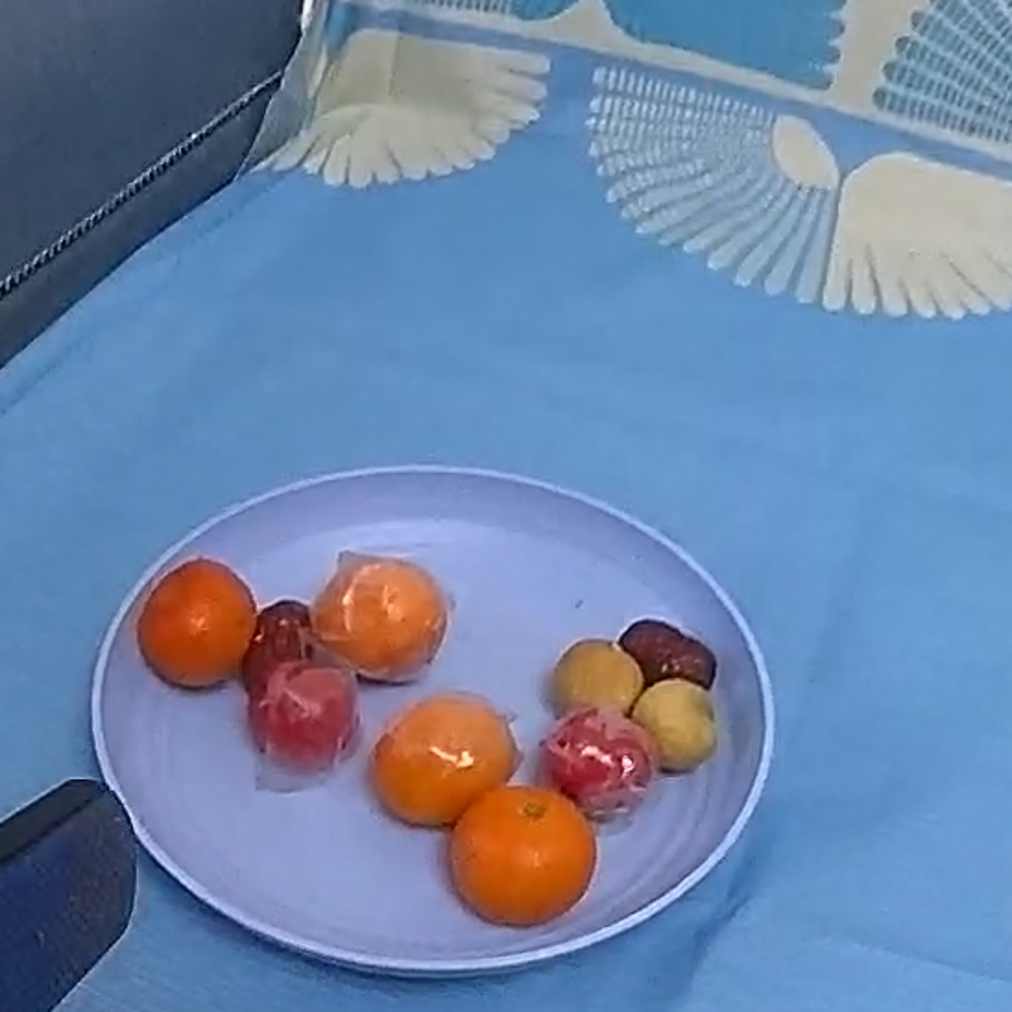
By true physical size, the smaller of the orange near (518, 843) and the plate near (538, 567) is the orange.
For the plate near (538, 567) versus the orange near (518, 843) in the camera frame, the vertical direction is up.
